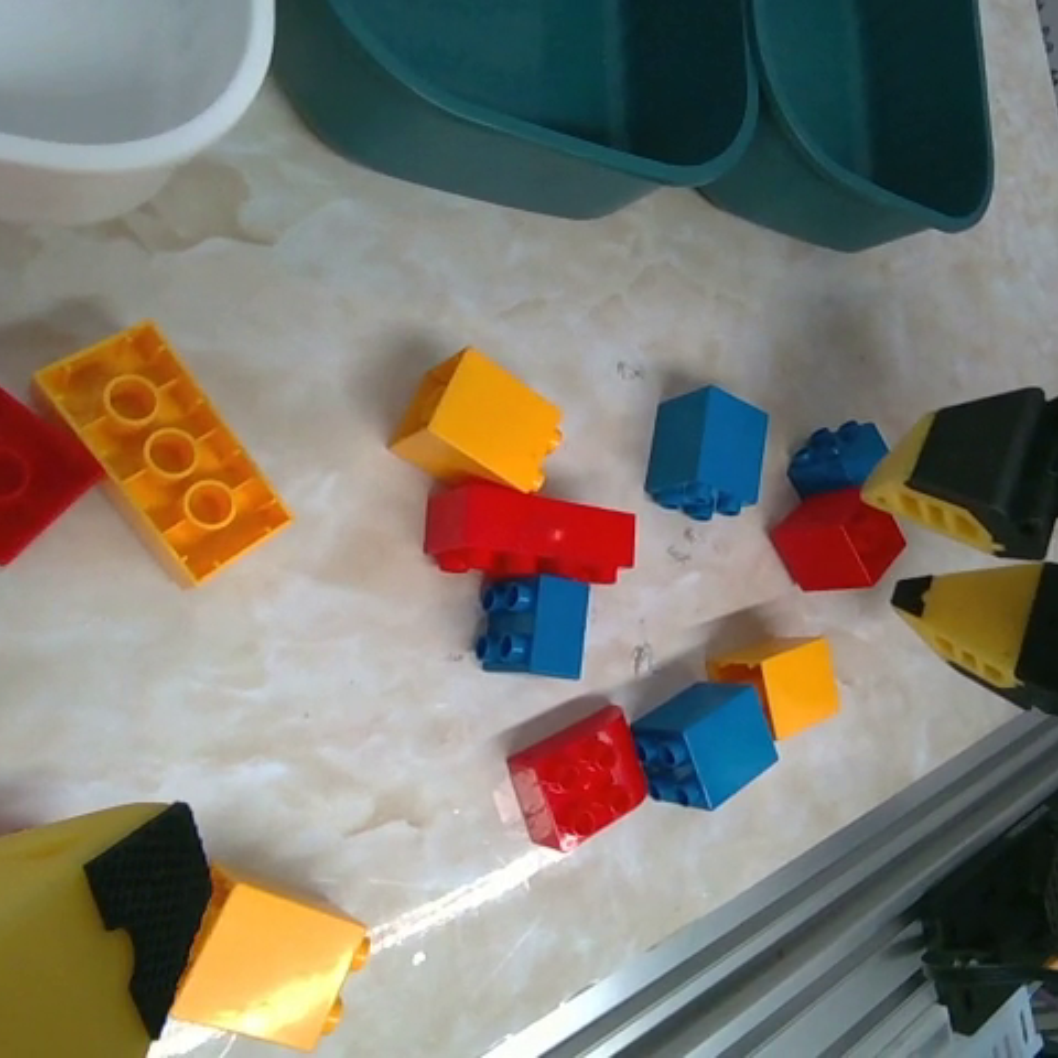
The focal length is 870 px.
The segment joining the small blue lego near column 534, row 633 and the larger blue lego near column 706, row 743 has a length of 8.0 centimeters.
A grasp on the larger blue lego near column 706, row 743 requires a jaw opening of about 4.8 centimeters.
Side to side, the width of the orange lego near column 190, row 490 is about 3.1 centimeters.
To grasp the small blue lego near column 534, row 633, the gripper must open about 3.3 centimeters.
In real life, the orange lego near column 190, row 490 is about 6.2 centimeters long.
